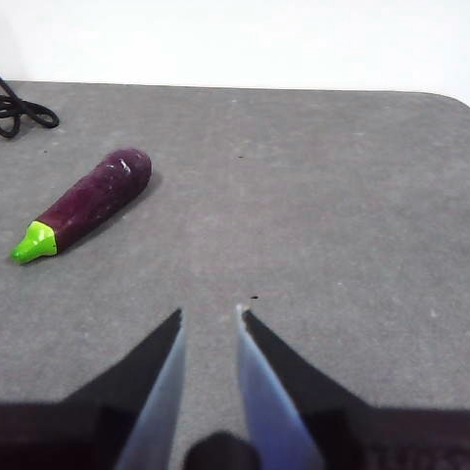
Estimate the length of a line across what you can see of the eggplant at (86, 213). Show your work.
True size ≈ 3.7 cm
Edge pixels: (66, 191), (97, 226)
Size in pixels = √((97 − 66)² + (226 − 191)²) = 47 px
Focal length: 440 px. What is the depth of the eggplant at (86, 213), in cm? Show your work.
Depth = focal length × true size / size in pixels = 440 × 3.7 / 47 = 34.6 cm
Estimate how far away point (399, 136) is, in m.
0.58
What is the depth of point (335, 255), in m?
0.36
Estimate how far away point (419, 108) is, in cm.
68.4
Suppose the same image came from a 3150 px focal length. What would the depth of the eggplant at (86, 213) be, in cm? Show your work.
Depth = focal length × true size / size in pixels = 3150 × 3.7 / 47 = 248.0 cm
